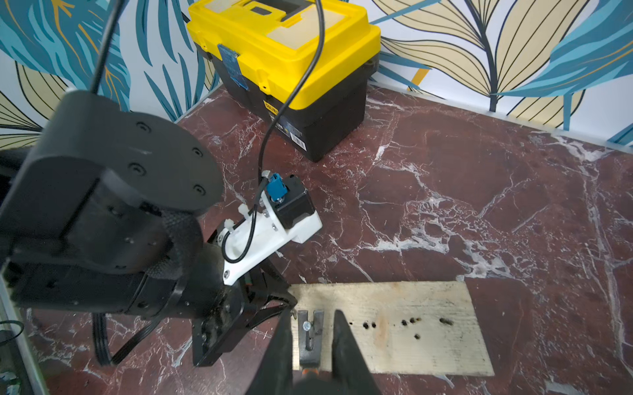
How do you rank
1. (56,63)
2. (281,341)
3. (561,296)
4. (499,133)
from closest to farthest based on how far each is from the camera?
(281,341) → (561,296) → (499,133) → (56,63)

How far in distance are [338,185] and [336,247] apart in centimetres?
10.1

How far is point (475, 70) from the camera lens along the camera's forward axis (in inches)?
15.90

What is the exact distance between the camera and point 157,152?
0.346 ft

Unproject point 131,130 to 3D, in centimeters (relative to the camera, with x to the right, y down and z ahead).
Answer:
(-8.2, -2.7, 10.2)

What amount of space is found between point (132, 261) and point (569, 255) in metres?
0.442

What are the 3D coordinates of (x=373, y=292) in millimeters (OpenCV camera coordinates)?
(71, 104, 253)

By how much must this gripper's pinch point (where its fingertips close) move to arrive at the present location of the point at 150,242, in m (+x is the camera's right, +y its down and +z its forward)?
(-0.076, -0.029, 0.010)

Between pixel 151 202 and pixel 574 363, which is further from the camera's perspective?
pixel 574 363

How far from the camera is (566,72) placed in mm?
339

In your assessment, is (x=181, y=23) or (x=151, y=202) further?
(x=181, y=23)

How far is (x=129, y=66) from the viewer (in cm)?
49.7

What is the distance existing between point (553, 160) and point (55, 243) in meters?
0.547

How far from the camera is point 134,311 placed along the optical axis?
0.467ft

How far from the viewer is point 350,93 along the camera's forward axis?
353 mm

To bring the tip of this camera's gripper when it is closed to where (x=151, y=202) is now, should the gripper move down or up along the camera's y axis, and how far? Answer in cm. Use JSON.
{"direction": "up", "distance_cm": 4.8}

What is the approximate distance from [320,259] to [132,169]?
26.4 cm

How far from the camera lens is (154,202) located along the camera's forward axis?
0.298 feet

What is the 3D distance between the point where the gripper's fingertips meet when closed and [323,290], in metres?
0.176

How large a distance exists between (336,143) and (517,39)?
1.031 ft

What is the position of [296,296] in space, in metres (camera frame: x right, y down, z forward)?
(-0.017, 0.113, 0.264)

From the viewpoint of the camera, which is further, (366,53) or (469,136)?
(469,136)

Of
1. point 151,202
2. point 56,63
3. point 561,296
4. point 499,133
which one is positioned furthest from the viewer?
point 56,63

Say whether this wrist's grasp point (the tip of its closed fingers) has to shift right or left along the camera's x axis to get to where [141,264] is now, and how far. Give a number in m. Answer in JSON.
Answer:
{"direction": "left", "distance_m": 0.089}

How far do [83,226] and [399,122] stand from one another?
45.2 centimetres

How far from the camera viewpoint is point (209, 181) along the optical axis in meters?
0.121

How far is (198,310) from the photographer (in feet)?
0.554
